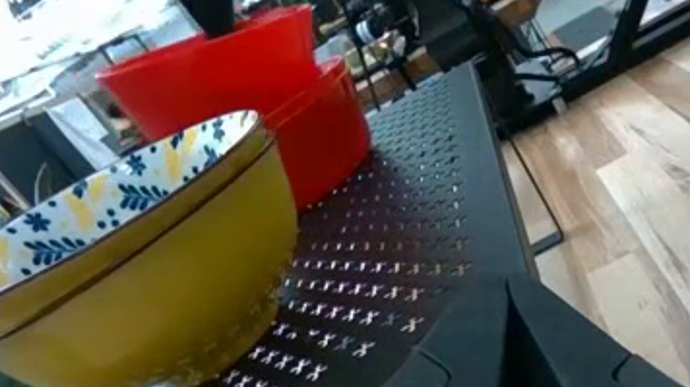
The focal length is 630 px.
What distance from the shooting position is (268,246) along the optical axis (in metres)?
0.227

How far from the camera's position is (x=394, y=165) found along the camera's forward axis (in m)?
0.330

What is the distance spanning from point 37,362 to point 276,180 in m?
0.092

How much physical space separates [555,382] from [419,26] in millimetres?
647

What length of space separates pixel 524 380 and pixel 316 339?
0.430 ft

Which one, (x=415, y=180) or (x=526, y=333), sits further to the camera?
(x=415, y=180)

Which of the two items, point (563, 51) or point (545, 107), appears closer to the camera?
point (545, 107)

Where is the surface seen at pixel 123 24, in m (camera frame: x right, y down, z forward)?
(-1.620, -1.268, 5.043)

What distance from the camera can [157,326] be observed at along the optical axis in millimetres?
210

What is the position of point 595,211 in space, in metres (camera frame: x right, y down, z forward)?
(0.197, 0.014, 0.469)

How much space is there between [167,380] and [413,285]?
9.4 centimetres

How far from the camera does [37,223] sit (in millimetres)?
279

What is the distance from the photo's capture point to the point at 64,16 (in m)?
5.000

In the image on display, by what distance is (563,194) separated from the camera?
1.726 ft

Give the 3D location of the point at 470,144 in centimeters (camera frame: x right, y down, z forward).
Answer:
(5.8, -2.3, 28.3)

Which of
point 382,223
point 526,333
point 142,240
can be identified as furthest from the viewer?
point 382,223

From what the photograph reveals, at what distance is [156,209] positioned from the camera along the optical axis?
7.80 inches

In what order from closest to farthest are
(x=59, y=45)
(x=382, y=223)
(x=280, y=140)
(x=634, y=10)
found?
(x=382, y=223)
(x=280, y=140)
(x=634, y=10)
(x=59, y=45)

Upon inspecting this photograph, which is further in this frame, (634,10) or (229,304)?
(634,10)

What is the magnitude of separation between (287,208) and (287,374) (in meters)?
0.064

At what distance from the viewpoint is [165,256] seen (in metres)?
0.202

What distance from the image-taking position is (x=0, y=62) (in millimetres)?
5060
